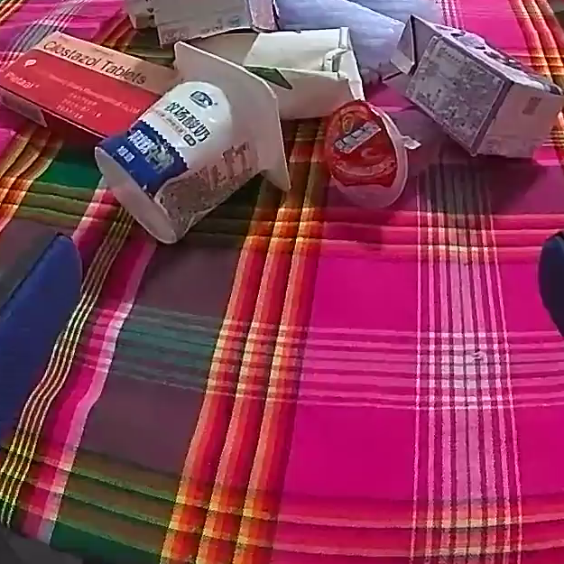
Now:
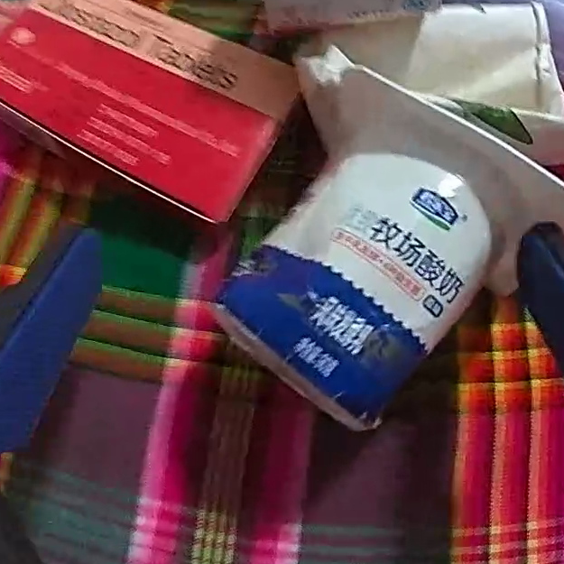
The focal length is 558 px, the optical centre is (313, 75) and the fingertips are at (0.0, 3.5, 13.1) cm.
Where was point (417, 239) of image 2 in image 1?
[186, 110]
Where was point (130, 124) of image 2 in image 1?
[83, 101]
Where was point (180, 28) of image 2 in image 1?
[121, 56]
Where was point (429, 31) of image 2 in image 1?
[259, 45]
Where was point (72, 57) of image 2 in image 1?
[57, 71]
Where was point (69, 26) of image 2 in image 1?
[57, 56]
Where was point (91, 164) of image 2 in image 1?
[58, 122]
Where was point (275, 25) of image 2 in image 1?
[164, 44]
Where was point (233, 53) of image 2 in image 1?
[147, 67]
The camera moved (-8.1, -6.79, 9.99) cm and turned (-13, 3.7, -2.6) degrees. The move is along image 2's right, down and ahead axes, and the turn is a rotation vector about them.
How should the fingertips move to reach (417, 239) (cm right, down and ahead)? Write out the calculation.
Match in image 1: (186, 110)
Lens distortion: small
Corrected for the turn = (186, 110) rotated by (13, -3.7, 2.6) degrees = (147, -25)
Disparity in x = 147 - 417 = -270 px
Pixels from centre = 147 - 313 = -166 px
Depth = (focal length · move right - pixels from centre · move ahead) / disparity = (558 · (-8.1) - (-166) · 9.99) / (-270) = (-4519.8 - (-1658.34)) / (-270) = -2861.46 / (-270) = 10.6 cm
Right of the camera ≈ 2.1 cm
Down from the camera ≈ 3.3 cm
Offset = (right, down, depth) - fingertips = (2.1, 3.3, 10.6) - (0.0, 3.5, 13.1) = (2.1, -0.2, -2.5) cm
Between the fingers? maybe
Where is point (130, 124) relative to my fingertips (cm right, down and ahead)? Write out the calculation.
Match in image 1: (83, 101)
Lens distortion: noticeable, but triangulation still works here
Corrected for the turn = (83, 101) rotated by (13, -3.7, 2.6) degrees = (37, -40)
Disparity in y = -40 - 124 = -164 px
Pixels from centre = -40 - 75 = -115 px
Depth = (focal length · move down - pixels from centre · move ahead) / disparity = (558 · (-6.79) - (-115) · 9.99) / (-164) = (-3788.82 - (-1148.85)) / (-164) = -2639.97 / (-164) = 16.1 cm
Right of the camera ≈ -5.5 cm
Down from the camera ≈ 1.5 cm
Offset = (right, down, depth) - fingertips = (-5.5, 1.5, 16.1) - (0.0, 3.5, 13.1) = (-5.5, -2.0, 3.0) cm
Between the fingers? no
